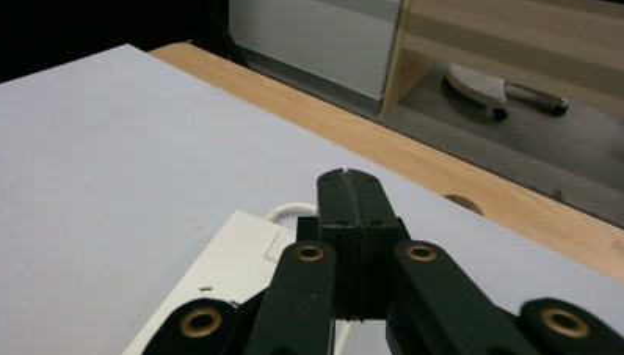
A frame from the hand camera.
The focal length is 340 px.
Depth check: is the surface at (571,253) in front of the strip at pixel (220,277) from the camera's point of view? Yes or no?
No.
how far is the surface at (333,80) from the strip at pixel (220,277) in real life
Around 59.3 inches.
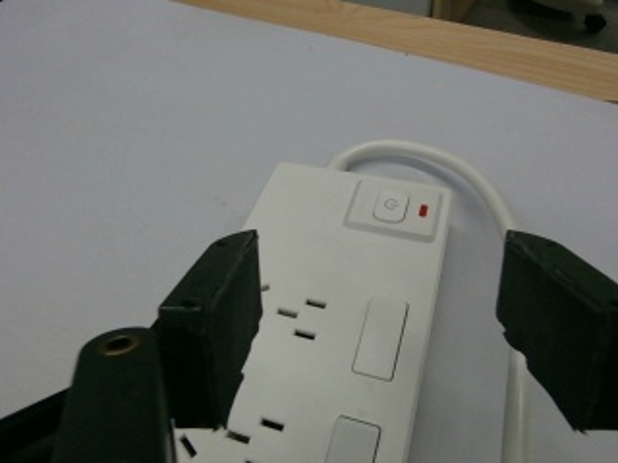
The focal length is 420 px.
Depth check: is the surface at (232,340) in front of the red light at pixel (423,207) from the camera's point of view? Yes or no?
Yes.
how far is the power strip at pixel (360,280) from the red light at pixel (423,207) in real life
Around 1.7 inches.
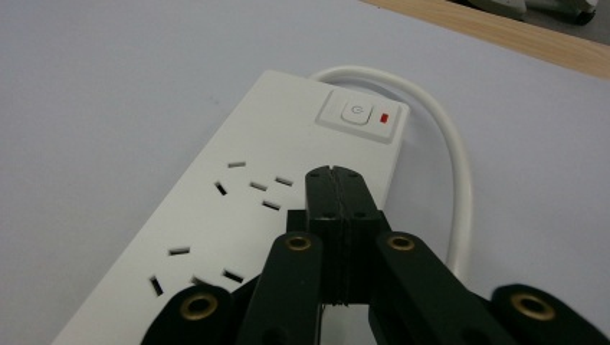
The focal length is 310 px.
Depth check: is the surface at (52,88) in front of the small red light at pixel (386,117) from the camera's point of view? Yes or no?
No.
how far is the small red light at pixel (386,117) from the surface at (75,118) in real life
Around 7.3 inches.
